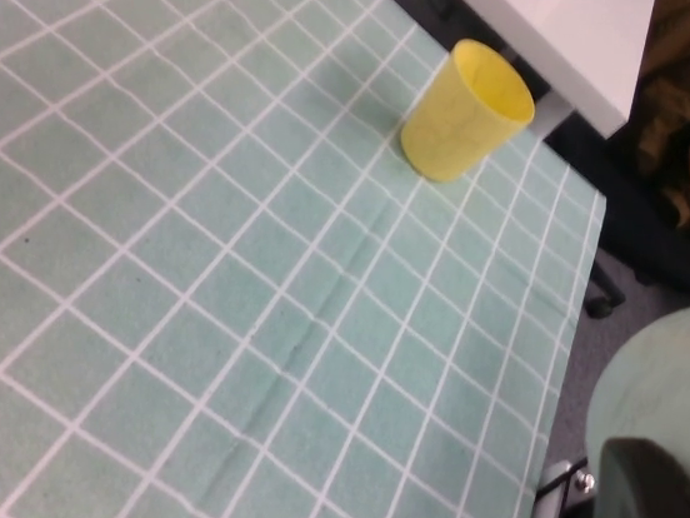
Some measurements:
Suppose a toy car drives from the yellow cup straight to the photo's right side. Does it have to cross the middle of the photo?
No.
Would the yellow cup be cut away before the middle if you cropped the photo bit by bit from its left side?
No.
